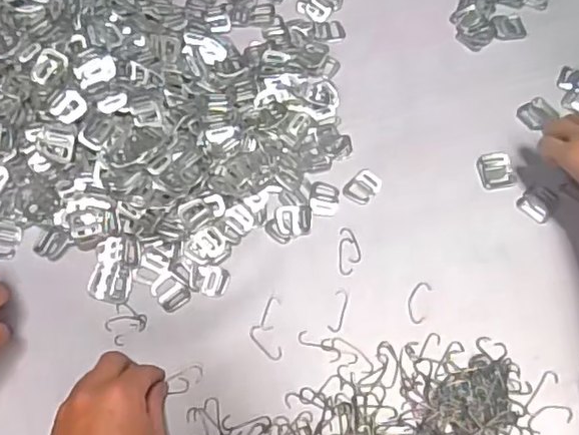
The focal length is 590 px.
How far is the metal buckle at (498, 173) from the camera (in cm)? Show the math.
Opposite edges: (491, 152), (500, 189)
True size ≈ 3.6 cm
Size in the image = √((500 - 491)² + (189 - 152)²) = 38 px
Distance from the camera = focal length × true size / size in the image = 590 × 3.6 / 38 = 55.9 cm
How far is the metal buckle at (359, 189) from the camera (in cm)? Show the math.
Opposite edges: (350, 200), (375, 175)
True size ≈ 3.3 cm
Size in the image = √((375 - 350)² + (200 - 175)²) = 35 px
Distance from the camera = focal length × true size / size in the image = 590 × 3.3 / 35 = 55.6 cm
